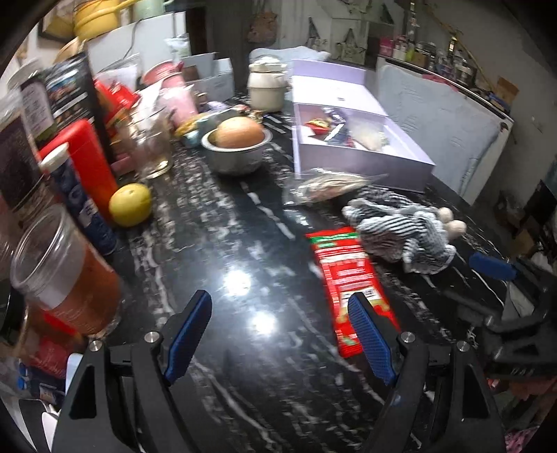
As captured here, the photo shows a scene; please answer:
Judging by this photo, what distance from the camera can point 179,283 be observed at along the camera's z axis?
19.2 centimetres

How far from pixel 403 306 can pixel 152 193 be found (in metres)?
0.360

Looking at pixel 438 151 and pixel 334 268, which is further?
pixel 438 151

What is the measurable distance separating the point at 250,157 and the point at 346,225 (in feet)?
0.508

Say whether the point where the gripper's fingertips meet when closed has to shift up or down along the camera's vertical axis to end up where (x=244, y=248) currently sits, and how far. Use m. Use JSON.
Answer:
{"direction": "up", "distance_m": 0.021}

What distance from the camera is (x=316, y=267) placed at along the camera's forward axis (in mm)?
209

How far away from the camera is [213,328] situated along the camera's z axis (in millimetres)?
166

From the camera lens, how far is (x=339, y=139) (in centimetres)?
35.5

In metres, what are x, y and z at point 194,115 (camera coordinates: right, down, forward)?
(-0.185, -0.267, 0.394)

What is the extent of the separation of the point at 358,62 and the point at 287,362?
2.816 metres

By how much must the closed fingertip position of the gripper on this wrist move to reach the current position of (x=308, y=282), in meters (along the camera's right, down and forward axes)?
(0.029, 0.009, 0.068)

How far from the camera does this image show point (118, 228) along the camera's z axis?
23.5 cm

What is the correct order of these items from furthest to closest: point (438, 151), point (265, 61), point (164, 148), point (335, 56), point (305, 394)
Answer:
1. point (335, 56)
2. point (438, 151)
3. point (265, 61)
4. point (164, 148)
5. point (305, 394)

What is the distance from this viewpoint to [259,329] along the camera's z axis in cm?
16.8

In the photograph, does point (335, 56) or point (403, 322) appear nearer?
point (403, 322)

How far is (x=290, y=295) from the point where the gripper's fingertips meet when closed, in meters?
0.063

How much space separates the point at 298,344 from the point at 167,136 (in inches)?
13.90

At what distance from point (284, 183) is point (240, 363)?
9.14 inches

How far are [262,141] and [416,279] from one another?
0.860 ft

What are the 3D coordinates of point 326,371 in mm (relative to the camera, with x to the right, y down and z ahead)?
(39, 109, 144)

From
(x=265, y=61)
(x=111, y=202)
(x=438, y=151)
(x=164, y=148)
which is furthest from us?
(x=438, y=151)

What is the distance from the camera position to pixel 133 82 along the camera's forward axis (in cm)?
33.1

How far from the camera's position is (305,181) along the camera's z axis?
257 millimetres

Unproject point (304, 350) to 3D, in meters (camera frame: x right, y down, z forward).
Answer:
(0.022, 0.094, 0.156)

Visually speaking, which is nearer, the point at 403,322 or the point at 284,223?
the point at 403,322

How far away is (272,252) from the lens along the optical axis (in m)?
0.220

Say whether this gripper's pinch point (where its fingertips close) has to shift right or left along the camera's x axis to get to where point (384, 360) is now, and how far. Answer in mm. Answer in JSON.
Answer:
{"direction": "right", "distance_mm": 40}
